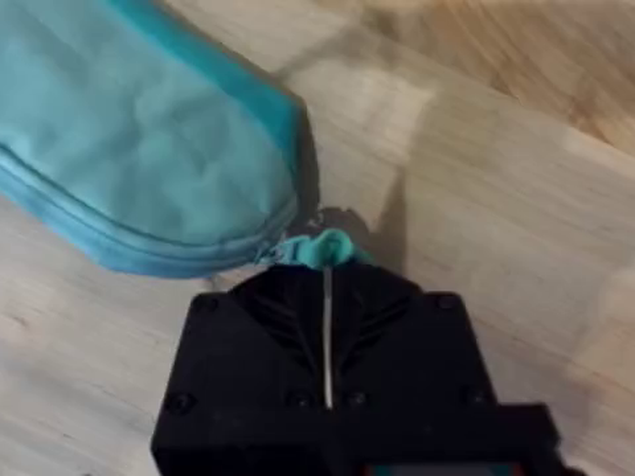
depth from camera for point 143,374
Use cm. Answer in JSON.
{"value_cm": 26.7}
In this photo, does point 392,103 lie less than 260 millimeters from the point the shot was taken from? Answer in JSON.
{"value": true}
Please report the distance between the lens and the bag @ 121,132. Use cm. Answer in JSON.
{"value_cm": 14.6}
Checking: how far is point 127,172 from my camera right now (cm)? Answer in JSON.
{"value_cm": 14.3}
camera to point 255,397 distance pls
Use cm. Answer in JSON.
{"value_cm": 11.6}
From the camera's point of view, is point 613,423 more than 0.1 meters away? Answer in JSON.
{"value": true}
